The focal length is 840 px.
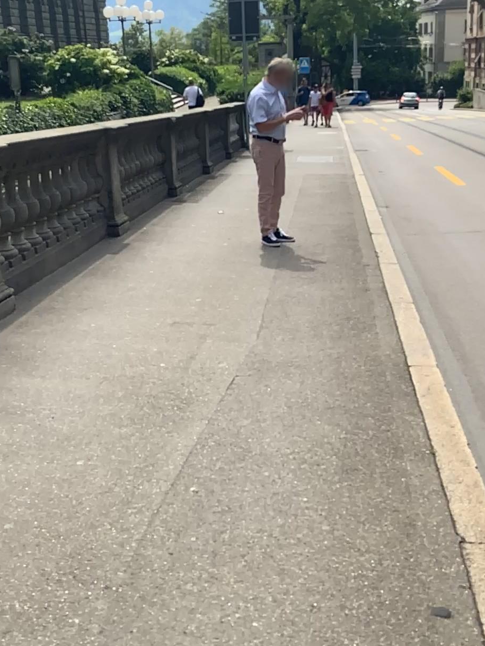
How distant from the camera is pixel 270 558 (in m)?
2.62

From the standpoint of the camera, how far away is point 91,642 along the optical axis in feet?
7.32

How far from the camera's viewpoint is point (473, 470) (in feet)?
11.0

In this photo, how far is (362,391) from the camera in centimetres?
407

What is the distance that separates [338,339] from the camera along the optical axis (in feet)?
16.0

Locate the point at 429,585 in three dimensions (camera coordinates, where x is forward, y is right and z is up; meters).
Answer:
(2.48, 0.54, -0.76)

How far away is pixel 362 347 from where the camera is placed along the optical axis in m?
4.76

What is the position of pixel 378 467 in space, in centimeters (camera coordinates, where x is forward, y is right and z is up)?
(324, 52, -55)

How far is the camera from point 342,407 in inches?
152

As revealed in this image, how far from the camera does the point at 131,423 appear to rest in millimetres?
3642

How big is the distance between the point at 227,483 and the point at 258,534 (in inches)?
15.3

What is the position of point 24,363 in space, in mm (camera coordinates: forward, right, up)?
(4333, -1117, -208)

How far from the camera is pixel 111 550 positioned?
267 cm

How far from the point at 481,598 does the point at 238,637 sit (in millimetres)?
714
